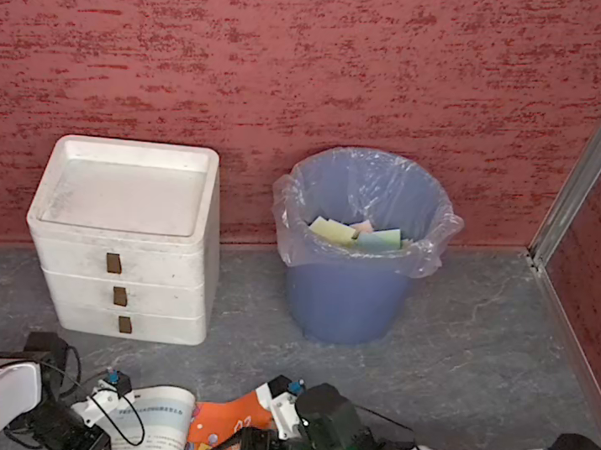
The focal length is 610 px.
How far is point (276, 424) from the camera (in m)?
0.810
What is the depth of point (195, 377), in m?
1.046
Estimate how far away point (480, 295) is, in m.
1.162
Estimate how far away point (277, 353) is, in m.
1.076
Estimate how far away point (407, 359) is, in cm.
107.1
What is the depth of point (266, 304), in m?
1.159
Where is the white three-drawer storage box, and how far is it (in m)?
(129, 247), 0.908 m
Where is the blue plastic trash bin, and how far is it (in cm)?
(355, 255), 84.5 cm
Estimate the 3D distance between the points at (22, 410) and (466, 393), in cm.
72.6
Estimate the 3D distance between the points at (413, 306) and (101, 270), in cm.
58.7
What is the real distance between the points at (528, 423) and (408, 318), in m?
0.264
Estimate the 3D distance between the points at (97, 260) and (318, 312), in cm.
35.9
